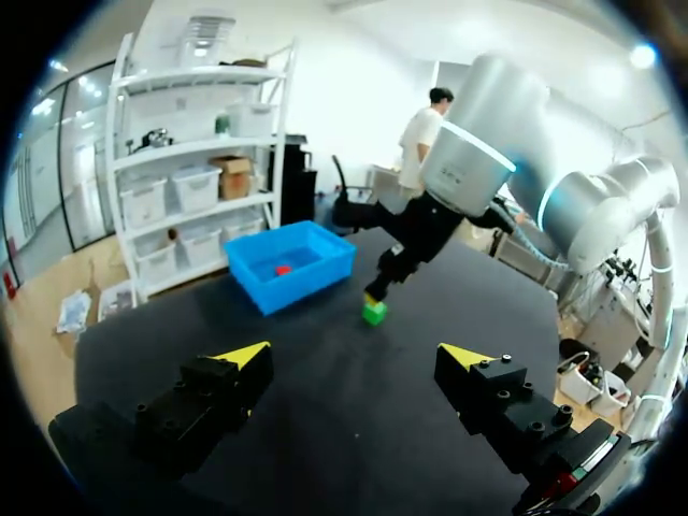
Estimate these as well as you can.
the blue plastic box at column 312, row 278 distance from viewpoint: 0.42 meters
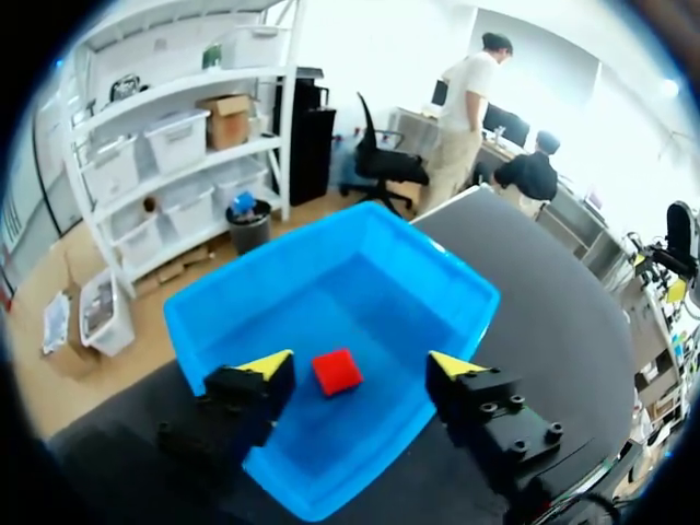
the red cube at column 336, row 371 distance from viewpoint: 0.16 meters
